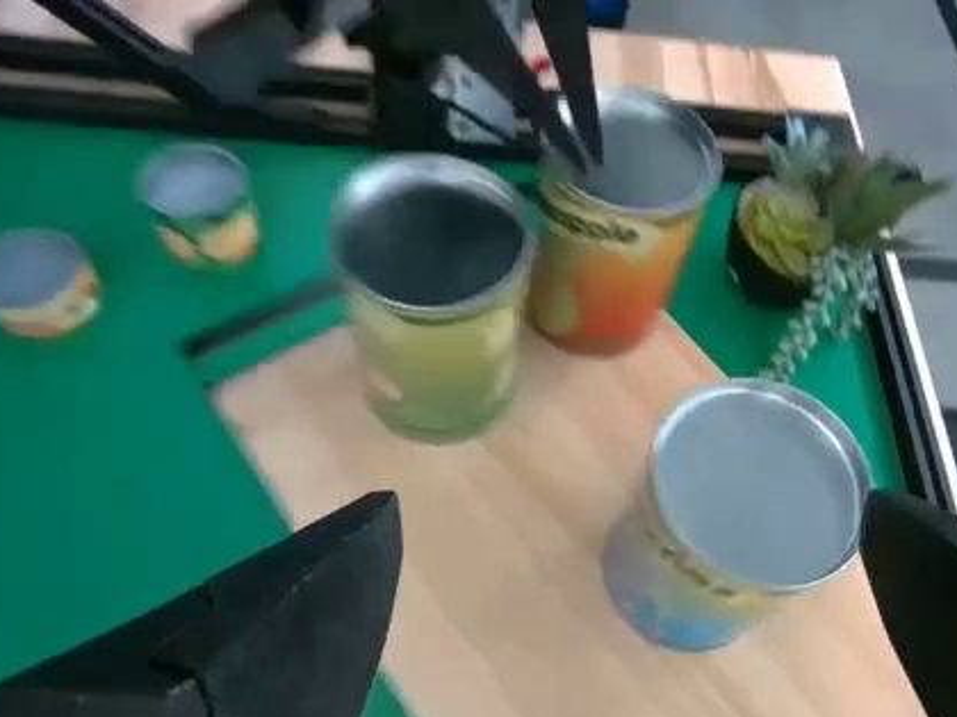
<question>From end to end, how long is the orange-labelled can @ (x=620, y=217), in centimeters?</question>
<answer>11.2 cm.</answer>
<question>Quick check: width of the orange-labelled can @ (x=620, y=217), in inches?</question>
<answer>2.5 in.</answer>
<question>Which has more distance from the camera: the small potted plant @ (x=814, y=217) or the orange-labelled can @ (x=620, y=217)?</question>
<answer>The small potted plant.</answer>
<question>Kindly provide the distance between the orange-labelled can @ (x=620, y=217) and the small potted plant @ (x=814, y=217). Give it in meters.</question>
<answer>0.293 m.</answer>
